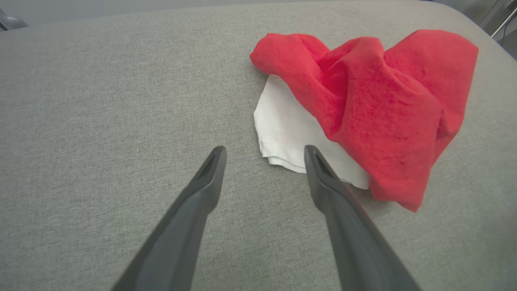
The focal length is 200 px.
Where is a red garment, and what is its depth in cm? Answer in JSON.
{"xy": [375, 105], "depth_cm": 13.4}
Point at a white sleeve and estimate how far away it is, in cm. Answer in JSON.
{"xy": [283, 129], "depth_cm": 20.7}
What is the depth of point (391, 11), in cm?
37.3
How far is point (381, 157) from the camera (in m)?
0.135
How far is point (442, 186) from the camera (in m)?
0.206
